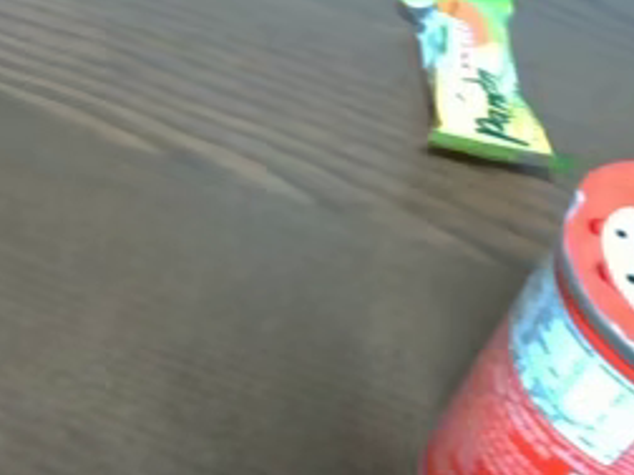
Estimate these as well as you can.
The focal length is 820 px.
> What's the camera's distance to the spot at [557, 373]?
about 17.6cm
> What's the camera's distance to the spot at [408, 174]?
about 33.7cm
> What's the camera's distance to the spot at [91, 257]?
about 27.2cm
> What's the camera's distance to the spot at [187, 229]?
about 28.9cm
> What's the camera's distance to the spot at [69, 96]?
about 32.5cm
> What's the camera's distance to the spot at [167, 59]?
about 35.6cm
